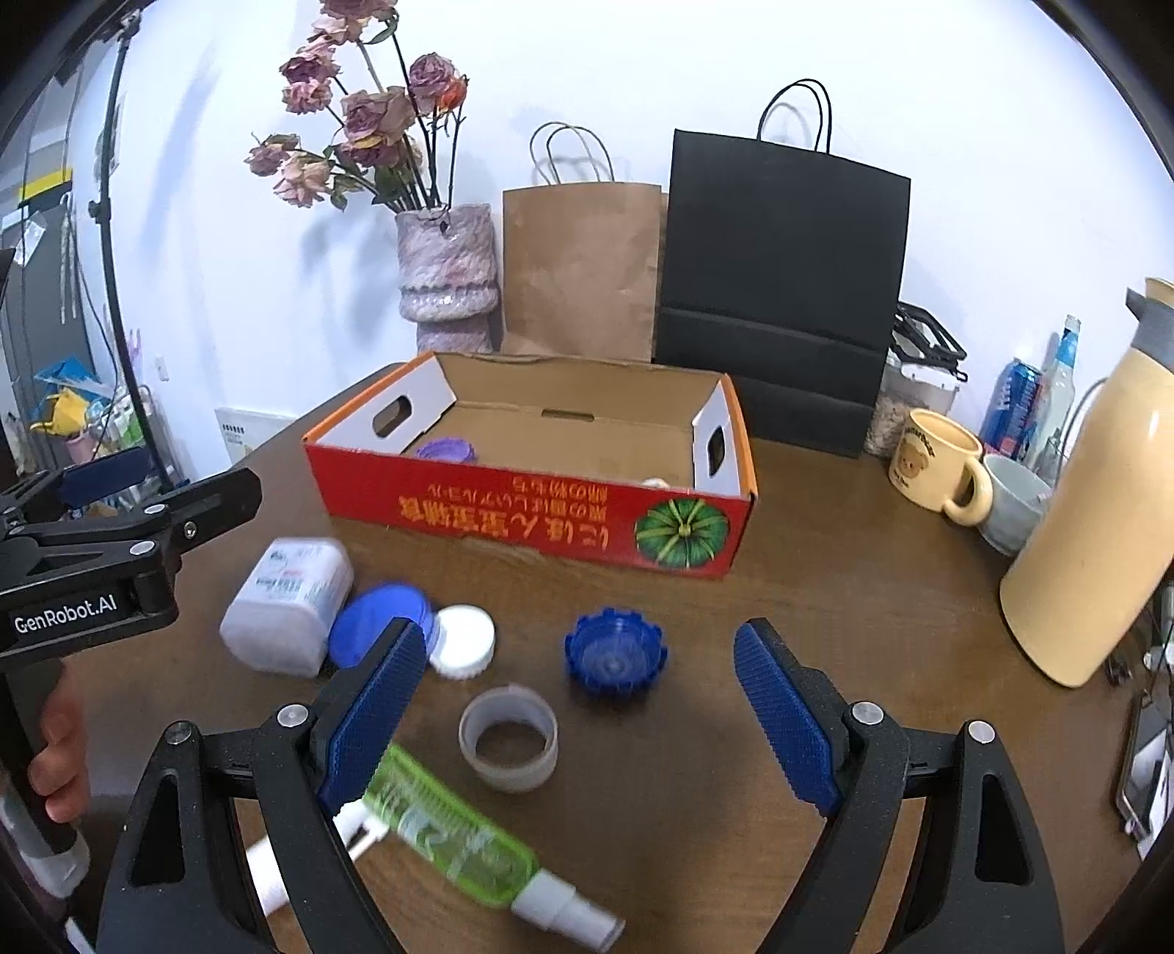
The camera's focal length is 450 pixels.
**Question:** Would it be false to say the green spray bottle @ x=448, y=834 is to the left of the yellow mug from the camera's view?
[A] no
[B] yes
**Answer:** [A]

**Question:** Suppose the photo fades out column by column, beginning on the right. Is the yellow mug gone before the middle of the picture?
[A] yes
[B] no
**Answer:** [A]

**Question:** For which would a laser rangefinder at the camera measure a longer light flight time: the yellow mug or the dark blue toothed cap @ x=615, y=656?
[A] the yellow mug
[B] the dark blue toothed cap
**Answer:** [A]

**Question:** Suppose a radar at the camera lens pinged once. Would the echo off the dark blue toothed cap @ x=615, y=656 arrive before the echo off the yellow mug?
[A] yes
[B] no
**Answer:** [A]

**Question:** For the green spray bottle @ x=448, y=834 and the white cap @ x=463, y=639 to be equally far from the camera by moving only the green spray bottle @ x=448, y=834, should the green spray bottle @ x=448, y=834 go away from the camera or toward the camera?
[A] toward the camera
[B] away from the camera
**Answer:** [B]

